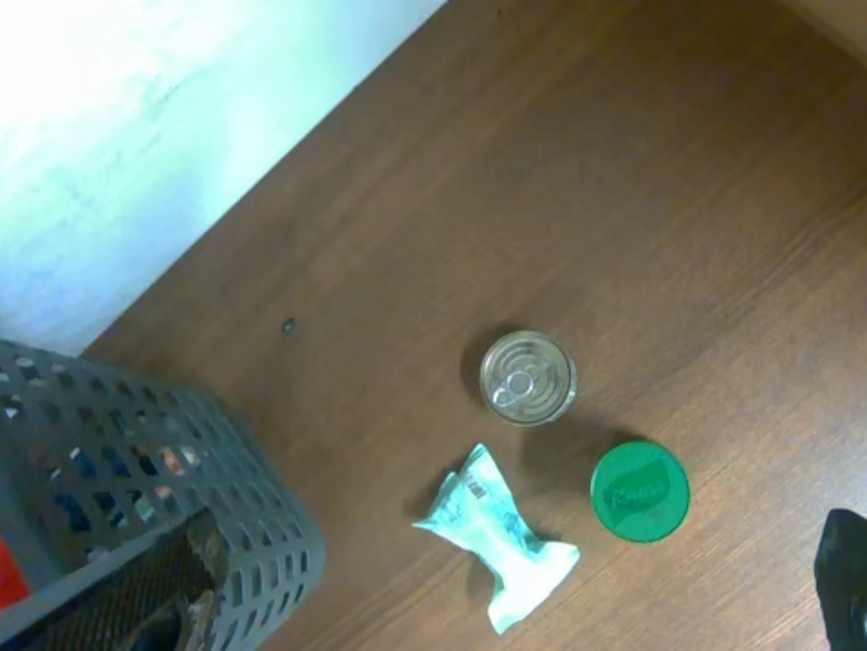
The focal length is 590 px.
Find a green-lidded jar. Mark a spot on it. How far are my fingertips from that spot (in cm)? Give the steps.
Where the fingertips would meet: pixel (522, 539), depth ~ 9.5 cm
Green-lidded jar: pixel (640, 487), depth ~ 38.8 cm
Ahead = object depth - fingertip depth = 38.8 - 9.5 = 29.3 cm
Right of the fingertips ~ 7.7 cm
Down from the fingertips ~ 7.4 cm
Distance = sqrt(ahead**2 + right**2 + down**2) = sqrt(29.3**2 + 7.7**2 + 7.4**2) = 31.2 cm
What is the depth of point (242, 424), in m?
0.552
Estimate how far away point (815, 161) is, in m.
0.481
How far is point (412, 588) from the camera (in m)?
0.492
